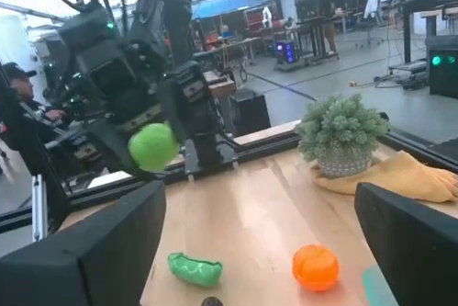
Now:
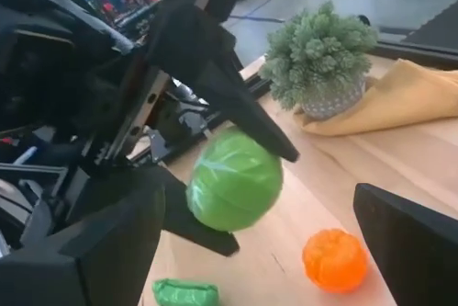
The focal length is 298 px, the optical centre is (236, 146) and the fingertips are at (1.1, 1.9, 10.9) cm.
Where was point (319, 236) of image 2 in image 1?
[308, 247]
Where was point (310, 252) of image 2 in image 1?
[299, 254]
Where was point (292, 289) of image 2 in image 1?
[278, 281]
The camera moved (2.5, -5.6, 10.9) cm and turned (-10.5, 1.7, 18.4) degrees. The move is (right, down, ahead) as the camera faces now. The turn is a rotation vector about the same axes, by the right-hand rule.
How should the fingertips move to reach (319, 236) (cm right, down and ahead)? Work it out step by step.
Same point in image 1: (308, 247)
Lens distortion: small
Corrected for the turn = (308, 247) rotated by (10.5, -1.7, -18.4) degrees = (315, 165)
Shift in y = 165 - 236 = -71 px
Pixels from centre = 165 - 146 = 19 px
Depth = (focal length * move down - pixels from centre * move ahead) / shift = (298 * (-5.6) - 19 * 10.9) / (-71) = (-1668.8 - 207.1) / (-71) = -1875.9 / (-71) = 26.4 cm
Right of the camera = (x - centre x) * depth / focal length = (319 - 236) * 26.4 / 298 = 7.4 cm
Down from the camera = (y - centre y) * depth / focal length = (236 - 146) * 26.4 / 298 = 8.0 cm
From the fingertips = (right, down, depth) - fingertips = (7.4, 8.0, 26.4) - (1.1, 1.9, 10.9) = (6.3, 6.1, 15.5) cm
Is that point where the fingertips would close? no
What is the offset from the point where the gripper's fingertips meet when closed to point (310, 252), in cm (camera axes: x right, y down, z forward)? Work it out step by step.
Same point in image 1: (299, 254)
Lens distortion: small
Corrected for the turn = (299, 254) rotated by (10.5, -1.7, -18.4) degrees = (308, 173)
Shift in y = 173 - 252 = -79 px
Pixels from centre = 173 - 146 = 27 px
Depth = (focal length * move down - pixels from centre * move ahead) / shift = (298 * (-5.6) - 27 * 10.9) / (-79) = (-1668.8 - 294.3) / (-79) = -1963.1 / (-79) = 24.8 cm
Right of the camera = (x - centre x) * depth / focal length = (310 - 236) * 24.8 / 298 = 6.2 cm
Down from the camera = (y - centre y) * depth / focal length = (252 - 146) * 24.8 / 298 = 8.8 cm
From the fingertips = (right, down, depth) - fingertips = (6.2, 8.8, 24.8) - (1.1, 1.9, 10.9) = (5.1, 6.9, 13.9) cm
Is that point where the fingertips would close? no
